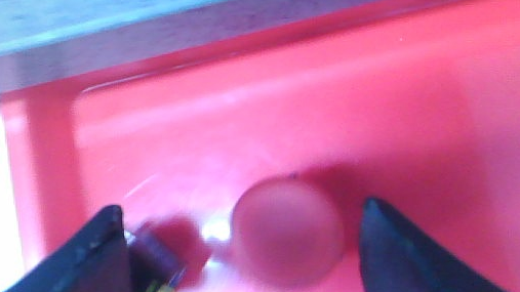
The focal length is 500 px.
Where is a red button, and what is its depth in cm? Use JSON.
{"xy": [285, 230], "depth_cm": 16.2}
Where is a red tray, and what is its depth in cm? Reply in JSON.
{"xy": [408, 95], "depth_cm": 23.7}
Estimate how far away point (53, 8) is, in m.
0.16
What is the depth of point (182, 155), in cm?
24.7
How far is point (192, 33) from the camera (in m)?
0.18
